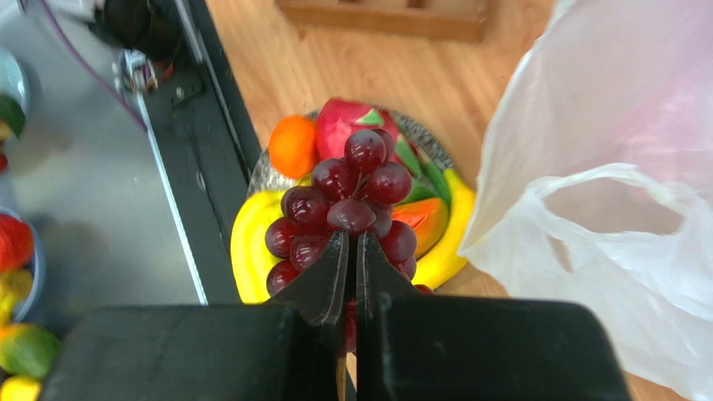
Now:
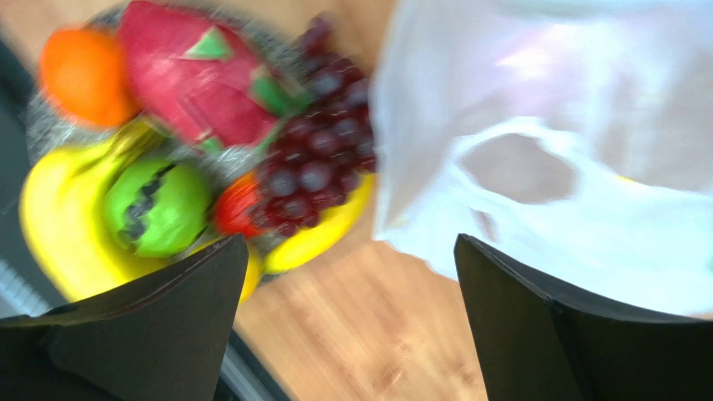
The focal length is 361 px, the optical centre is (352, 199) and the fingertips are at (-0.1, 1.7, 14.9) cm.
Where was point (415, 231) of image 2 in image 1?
[491, 250]
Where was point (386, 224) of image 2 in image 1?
[470, 243]
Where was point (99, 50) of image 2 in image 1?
[303, 127]
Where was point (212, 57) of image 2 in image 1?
[373, 124]
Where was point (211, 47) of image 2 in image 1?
[372, 118]
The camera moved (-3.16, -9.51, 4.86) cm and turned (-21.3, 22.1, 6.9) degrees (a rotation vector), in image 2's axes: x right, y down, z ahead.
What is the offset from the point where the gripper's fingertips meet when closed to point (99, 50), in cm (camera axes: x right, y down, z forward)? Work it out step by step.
In image 1: (303, 127)
Lens distortion: small
Corrected for the turn = (303, 127) rotated by (21.3, -22.1, -6.9) degrees = (97, -41)
Disparity in y = -41 - 50 = -91 px
Pixels from centre = -41 - 199 = -240 px
Depth = (focal length × move down - pixels from centre × move ahead) / disparity = (361 × (-9.51) - (-240) × 4.86) / (-91) = (-3433.11 - (-1166.4)) / (-91) = -2266.71 / (-91) = 24.9 cm
Right of the camera ≈ -17.7 cm
Down from the camera ≈ -10.4 cm
Offset = (right, down, depth) - fingertips = (-17.7, -10.4, 24.9) - (-0.1, 1.7, 14.9) = (-17.6, -12.1, 10.0) cm
Is that point where the fingertips would close? no
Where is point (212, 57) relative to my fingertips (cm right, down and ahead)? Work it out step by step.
In image 1: (373, 124)
Lens distortion: small
Corrected for the turn = (373, 124) rotated by (21.3, -22.1, -6.9) degrees = (197, -41)
Disparity in y = -41 - 57 = -98 px
Pixels from centre = -41 - 199 = -240 px
Depth = (focal length × move down - pixels from centre × move ahead) / disparity = (361 × (-9.51) - (-240) × 4.86) / (-98) = (-3433.11 - (-1166.4)) / (-98) = -2266.71 / (-98) = 23.1 cm
Right of the camera = (x - centre x) × depth / focal length = (212 - 352) × 23.1 / 361 = -9.0 cm
Down from the camera = (y - centre y) × depth / focal length = (57 - 199) × 23.1 / 361 = -9.1 cm
Offset = (right, down, depth) - fingertips = (-9.0, -9.1, 23.1) - (-0.1, 1.7, 14.9) = (-8.9, -10.8, 8.2) cm
Is that point where the fingertips would close? no
